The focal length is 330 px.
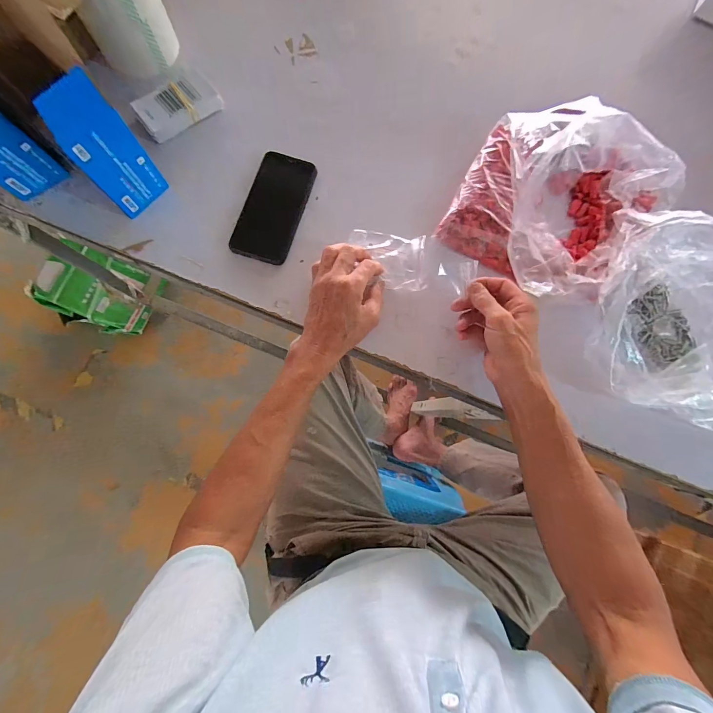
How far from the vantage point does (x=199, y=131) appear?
470 millimetres

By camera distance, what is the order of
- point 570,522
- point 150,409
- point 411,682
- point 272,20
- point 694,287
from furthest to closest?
point 150,409
point 272,20
point 694,287
point 570,522
point 411,682

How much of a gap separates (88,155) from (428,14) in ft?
1.875

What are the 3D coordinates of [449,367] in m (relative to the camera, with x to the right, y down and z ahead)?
(0.121, 0.014, 0.424)

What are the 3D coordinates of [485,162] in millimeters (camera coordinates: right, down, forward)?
(183, -274, 462)

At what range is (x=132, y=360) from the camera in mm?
1225

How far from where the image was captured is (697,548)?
1.197 meters

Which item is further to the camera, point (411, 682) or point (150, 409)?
point (150, 409)

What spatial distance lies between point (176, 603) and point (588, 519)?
0.369 meters

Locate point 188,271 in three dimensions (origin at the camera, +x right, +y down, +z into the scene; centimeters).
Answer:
(-22.3, -11.3, 43.2)

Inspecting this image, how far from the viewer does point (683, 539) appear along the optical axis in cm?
124.2

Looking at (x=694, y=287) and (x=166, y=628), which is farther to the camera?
(x=694, y=287)

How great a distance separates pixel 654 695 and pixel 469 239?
17.84 inches

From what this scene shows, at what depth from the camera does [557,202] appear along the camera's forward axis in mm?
481

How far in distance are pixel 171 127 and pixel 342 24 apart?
329mm

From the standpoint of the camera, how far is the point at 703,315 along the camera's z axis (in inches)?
17.29

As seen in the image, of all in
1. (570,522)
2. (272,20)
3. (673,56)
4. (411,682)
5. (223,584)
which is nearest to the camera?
(411,682)

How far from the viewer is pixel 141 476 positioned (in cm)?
105.2

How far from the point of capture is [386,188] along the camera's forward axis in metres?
0.479

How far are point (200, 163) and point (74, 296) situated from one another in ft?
3.239

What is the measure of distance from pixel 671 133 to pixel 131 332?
1.541 metres

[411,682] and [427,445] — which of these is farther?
[427,445]

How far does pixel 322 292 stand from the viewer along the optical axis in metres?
0.382
